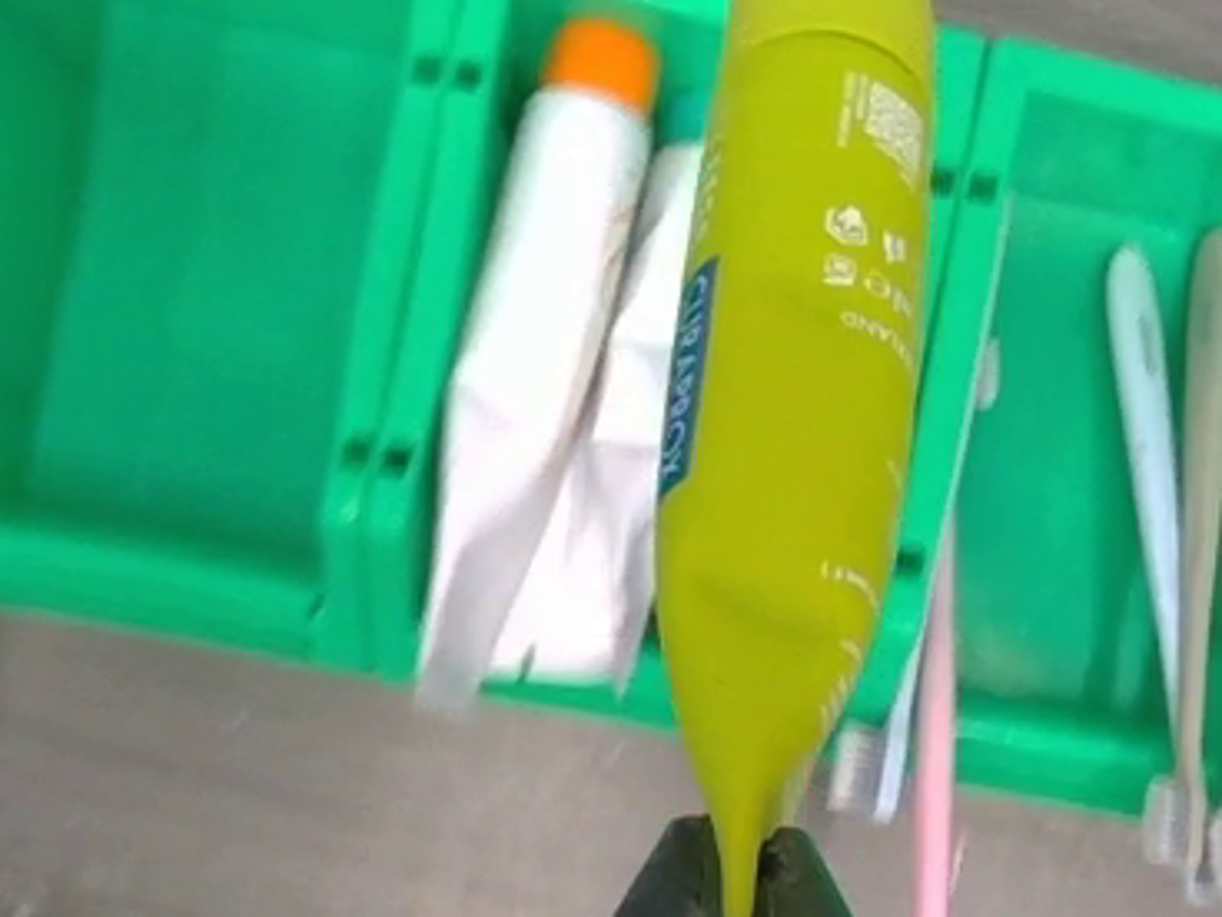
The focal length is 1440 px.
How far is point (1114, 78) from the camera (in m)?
0.333
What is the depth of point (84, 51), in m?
0.383
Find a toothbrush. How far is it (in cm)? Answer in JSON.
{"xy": [1134, 287], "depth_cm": 40.0}
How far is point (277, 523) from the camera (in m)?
0.405
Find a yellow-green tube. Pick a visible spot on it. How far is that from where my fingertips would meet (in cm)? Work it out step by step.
Where the fingertips would meet: at (730, 844), depth ≈ 14.9 cm
Yellow-green tube: at (801, 300), depth ≈ 15.5 cm
Forward = object depth − fingertip depth = 15.5 − 14.9 = 0.6 cm
Right of the fingertips ≈ 0.8 cm
Down from the fingertips ≈ -5.8 cm
Distance = √(forward² + right² + down²) = √(0.6² + 0.8² + (-5.8)²) = 5.9 cm
